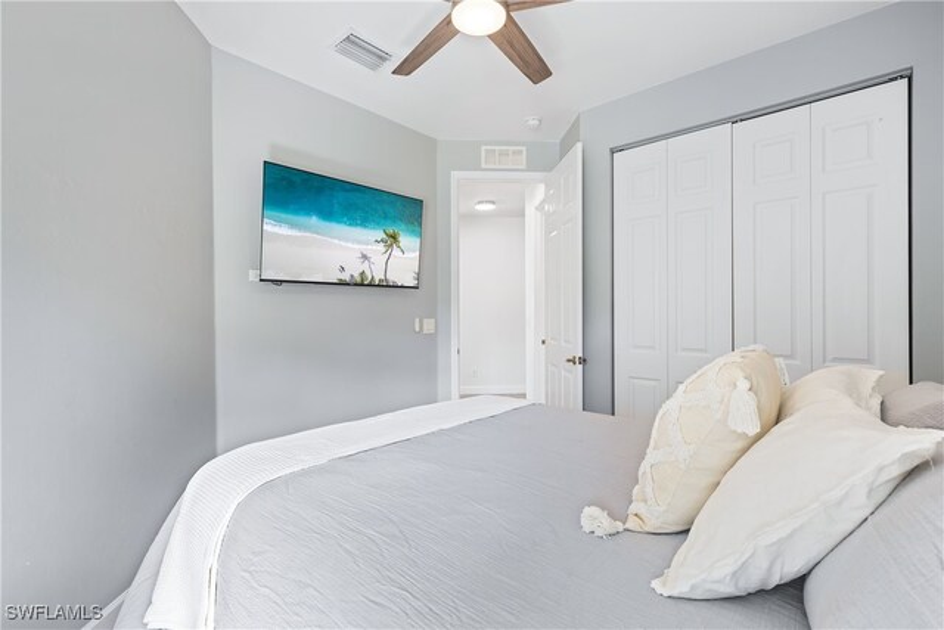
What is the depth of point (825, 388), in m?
1.046
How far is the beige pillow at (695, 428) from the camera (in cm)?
86.7
